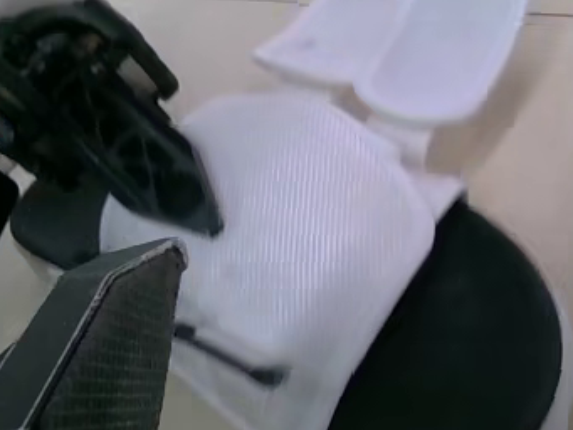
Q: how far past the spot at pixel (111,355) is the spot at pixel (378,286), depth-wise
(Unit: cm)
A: About 8 centimetres.
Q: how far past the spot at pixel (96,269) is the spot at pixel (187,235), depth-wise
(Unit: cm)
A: About 10 centimetres.
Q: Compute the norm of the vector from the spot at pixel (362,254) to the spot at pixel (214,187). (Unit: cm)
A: About 5 centimetres.
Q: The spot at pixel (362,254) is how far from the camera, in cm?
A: About 17 centimetres.
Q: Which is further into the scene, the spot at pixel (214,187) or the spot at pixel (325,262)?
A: The spot at pixel (214,187).
